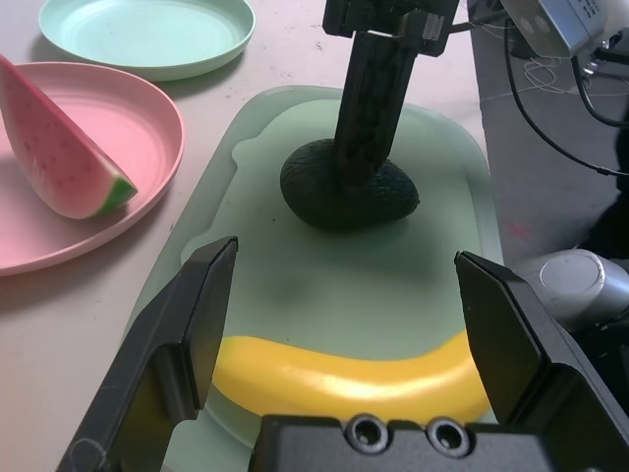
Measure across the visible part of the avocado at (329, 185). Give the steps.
True size ≈ 8.9 cm
Edge pixels: (282, 168), (408, 214)
Apparent size = sqrt((408 - 282)^2 + (214 - 168)^2) = 134 px
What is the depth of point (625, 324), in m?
0.34
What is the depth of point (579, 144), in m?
1.58
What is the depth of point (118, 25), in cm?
40.2
